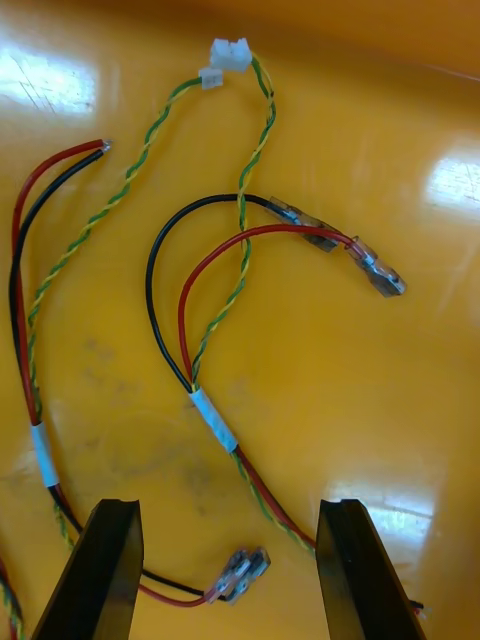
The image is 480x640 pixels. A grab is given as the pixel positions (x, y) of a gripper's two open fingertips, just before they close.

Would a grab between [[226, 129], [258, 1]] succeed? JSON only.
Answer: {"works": true}

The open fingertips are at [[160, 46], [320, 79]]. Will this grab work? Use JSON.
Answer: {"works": true}

